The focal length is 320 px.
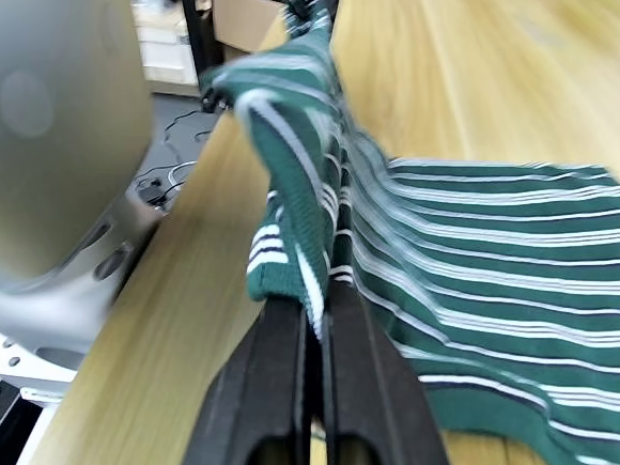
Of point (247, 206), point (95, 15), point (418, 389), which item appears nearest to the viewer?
point (418, 389)

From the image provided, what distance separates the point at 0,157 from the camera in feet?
0.35

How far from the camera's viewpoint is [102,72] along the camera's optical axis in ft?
0.47

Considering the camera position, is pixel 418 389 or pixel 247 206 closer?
pixel 418 389

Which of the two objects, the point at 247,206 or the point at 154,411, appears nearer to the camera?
the point at 154,411

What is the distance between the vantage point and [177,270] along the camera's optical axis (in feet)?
0.68

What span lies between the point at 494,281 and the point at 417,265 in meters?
0.05

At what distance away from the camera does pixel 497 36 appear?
0.50 m

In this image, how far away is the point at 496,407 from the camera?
0.14m

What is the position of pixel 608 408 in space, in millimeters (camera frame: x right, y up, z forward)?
(146, -86, 147)

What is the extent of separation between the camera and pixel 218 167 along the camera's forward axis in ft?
0.91

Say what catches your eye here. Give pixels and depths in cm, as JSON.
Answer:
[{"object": "T-shirt", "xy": [296, 217], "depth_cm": 8.2}]

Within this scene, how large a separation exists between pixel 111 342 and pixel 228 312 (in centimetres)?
6.3

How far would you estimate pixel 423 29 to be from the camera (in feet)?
1.68

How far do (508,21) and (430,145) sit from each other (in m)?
0.42

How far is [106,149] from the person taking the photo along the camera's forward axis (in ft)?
0.50

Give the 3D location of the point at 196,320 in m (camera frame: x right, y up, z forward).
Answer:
(-0.065, -0.051, 0.185)

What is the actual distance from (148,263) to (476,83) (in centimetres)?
40.5
